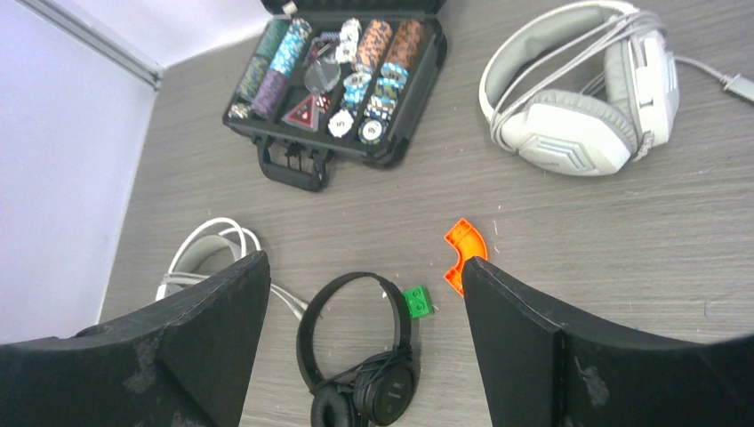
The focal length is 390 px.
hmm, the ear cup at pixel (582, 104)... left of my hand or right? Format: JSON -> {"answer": "right"}
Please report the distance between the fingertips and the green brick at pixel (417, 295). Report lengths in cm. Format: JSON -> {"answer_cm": 30.1}
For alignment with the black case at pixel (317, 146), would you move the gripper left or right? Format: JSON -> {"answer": "left"}
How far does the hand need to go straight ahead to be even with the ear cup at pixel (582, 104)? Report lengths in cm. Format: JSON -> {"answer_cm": 21.5}
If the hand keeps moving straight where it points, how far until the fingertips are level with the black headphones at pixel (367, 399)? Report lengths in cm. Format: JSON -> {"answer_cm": 2.4}
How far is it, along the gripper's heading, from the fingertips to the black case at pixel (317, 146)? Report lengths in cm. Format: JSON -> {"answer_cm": 33.7}
